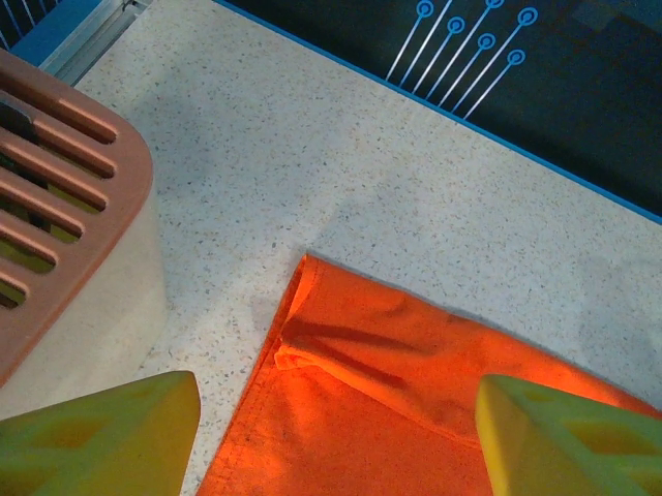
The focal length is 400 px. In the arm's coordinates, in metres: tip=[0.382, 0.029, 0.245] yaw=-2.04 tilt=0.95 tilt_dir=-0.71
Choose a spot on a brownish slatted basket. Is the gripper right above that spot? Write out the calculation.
Brownish slatted basket: pixel (62, 207)
Where the gripper would land: (237, 421)
Error right in the image ≈ -0.079 m
Error up in the image ≈ 0.054 m
Image right, in the arm's axes = (cos(yaw), sin(yaw)) = (cos(-2.04), sin(-2.04)) = (-0.452, -0.892)
Image up, in the arm's axes = (-sin(yaw), cos(yaw)) = (0.892, -0.452)
Move = error right × image right + error up × image up = -0.079 × (-0.452, -0.892) + 0.054 × (0.892, -0.452) = (0.084, 0.046) m
Goal = tip + move = (0.382, 0.029) + (0.084, 0.046) = (0.466, 0.075) m
Distance to move = √(0.084² + 0.046²) = 0.096 m
Lined up (within 0.02 m)? 0.096 ≥ 0.02, so no
